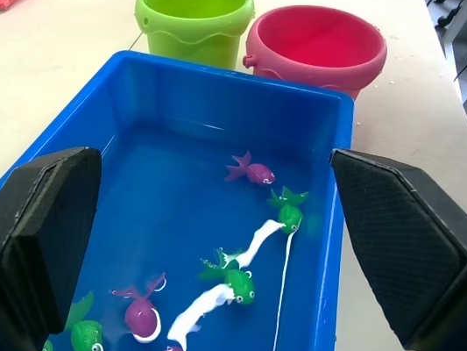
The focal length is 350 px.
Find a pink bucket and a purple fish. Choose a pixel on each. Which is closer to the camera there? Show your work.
Pink bucket: pixel (317, 46), depth ~ 33.1 cm
Purple fish: pixel (259, 173), depth ~ 27.6 cm
Comparison: 27.6 < 33.1
Closer: purple fish
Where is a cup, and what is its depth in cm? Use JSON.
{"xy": [197, 23], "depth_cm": 30.1}
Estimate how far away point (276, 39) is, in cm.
32.2
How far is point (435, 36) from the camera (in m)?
0.472
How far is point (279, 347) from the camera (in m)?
0.197
